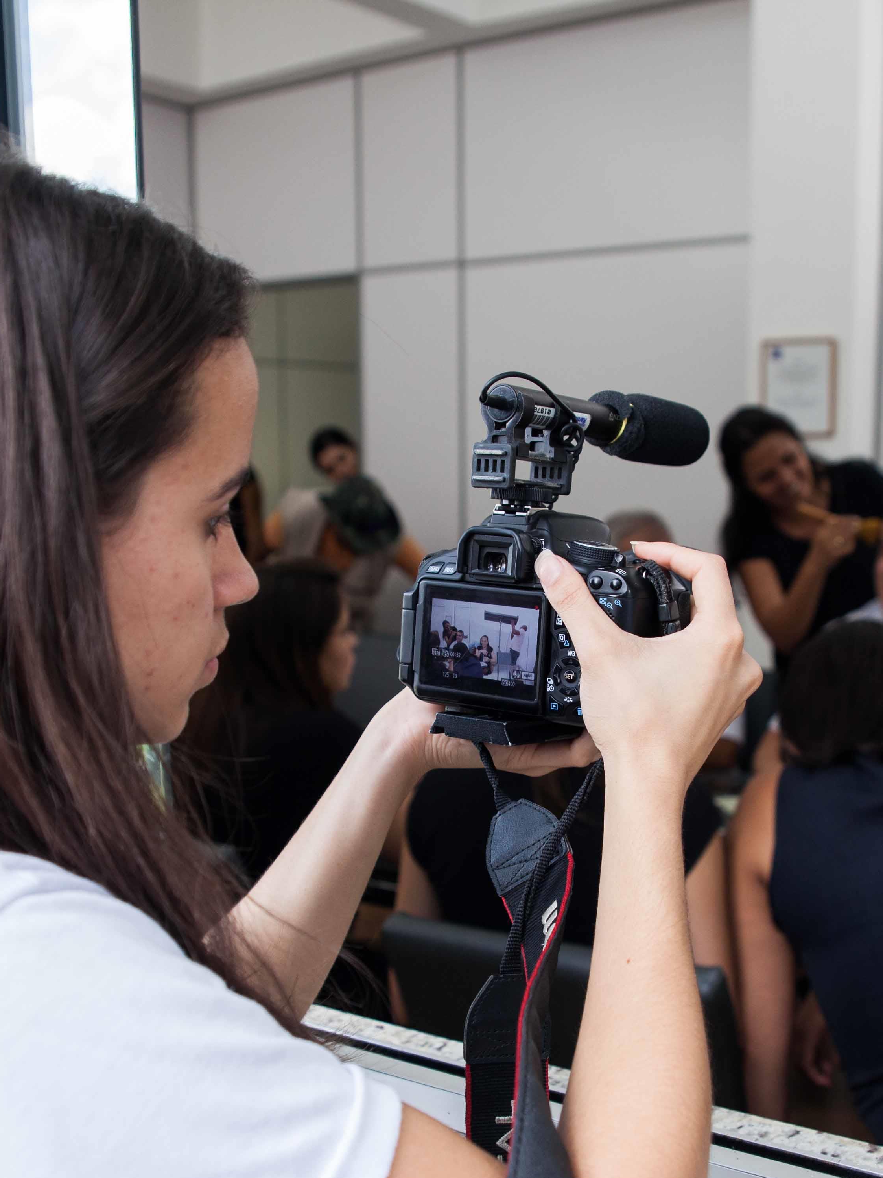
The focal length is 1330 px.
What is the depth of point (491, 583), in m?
0.738
